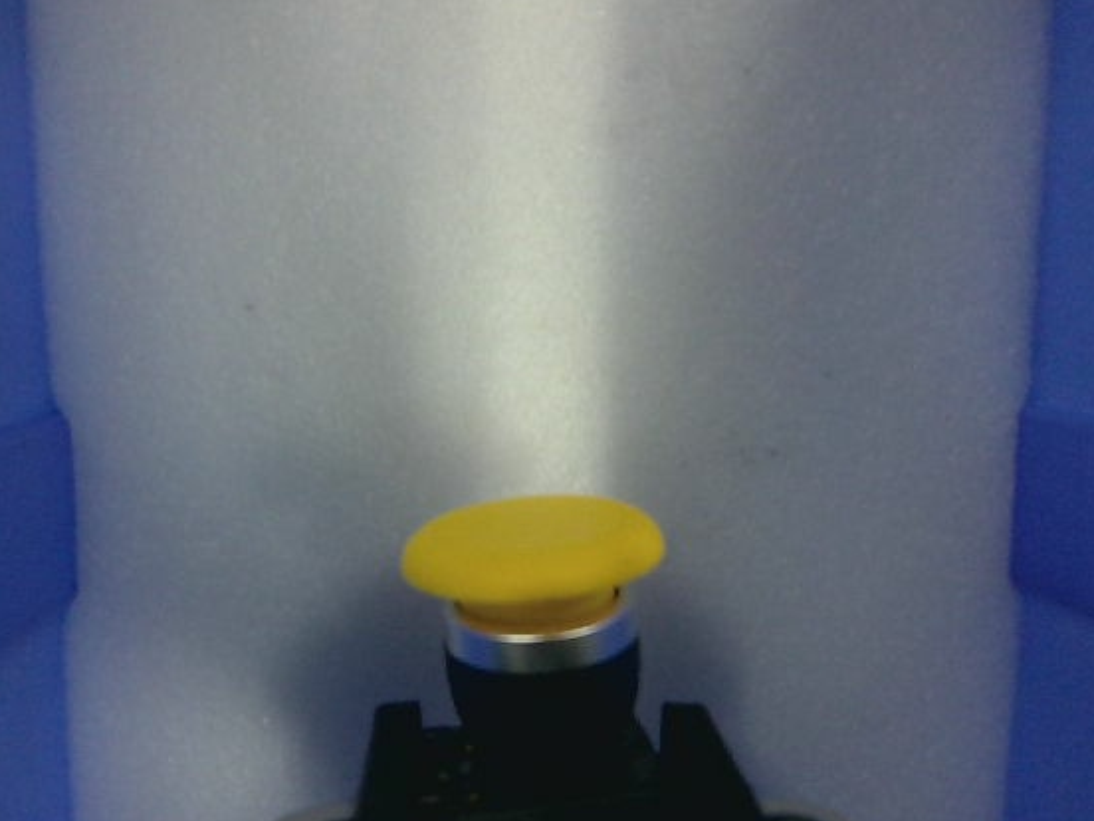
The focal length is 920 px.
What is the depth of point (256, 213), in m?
0.160
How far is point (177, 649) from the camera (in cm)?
16.8
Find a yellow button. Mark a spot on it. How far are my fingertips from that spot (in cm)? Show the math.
Where the fingertips would meet: at (541, 760), depth ≈ 16.0 cm
Yellow button: at (542, 562), depth ≈ 14.7 cm
Forward = object depth − fingertip depth = 14.7 − 16.0 = -1.3 cm
Right of the fingertips ≈ -0.1 cm
Down from the fingertips ≈ -3.6 cm
Distance = √(forward² + right² + down²) = √((-1.3)² + (-0.1)² + (-3.6)²) = 3.8 cm
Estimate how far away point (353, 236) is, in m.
0.161
